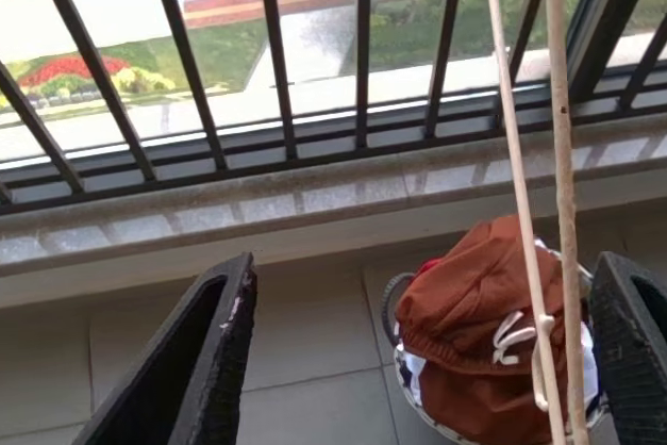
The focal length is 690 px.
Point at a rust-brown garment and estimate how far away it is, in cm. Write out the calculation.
Position in the image: (464, 295)
Endpoints: (454, 248), (484, 444)
Apparent size = √((484 − 454)² + (444 − 248)²) = 198 px
Real size ≈ 29.8 cm
Depth = focal length × real size ÷ apparent size = 690 × 29.8 ÷ 198 = 103.8 cm
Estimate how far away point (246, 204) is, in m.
1.312
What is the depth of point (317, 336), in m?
1.500
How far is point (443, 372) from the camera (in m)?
1.041
